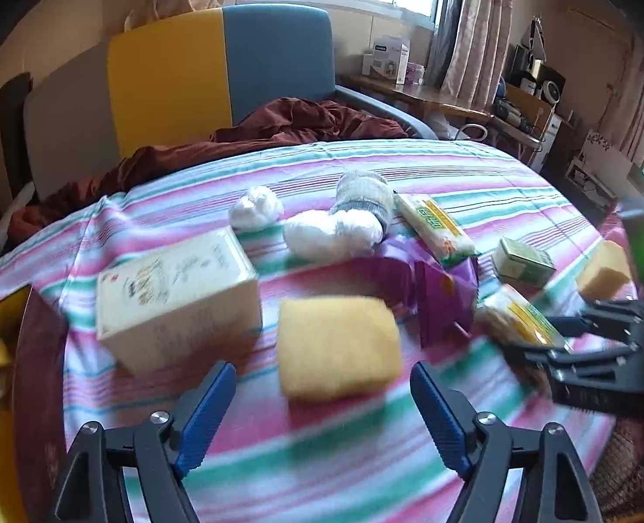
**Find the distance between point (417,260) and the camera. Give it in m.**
about 0.183 m

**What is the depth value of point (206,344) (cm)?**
about 14.9 cm

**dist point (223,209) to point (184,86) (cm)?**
about 66.7 cm

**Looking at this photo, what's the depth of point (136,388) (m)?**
about 0.126 m

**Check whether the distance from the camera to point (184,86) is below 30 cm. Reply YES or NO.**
NO

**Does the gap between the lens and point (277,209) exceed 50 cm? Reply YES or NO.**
NO

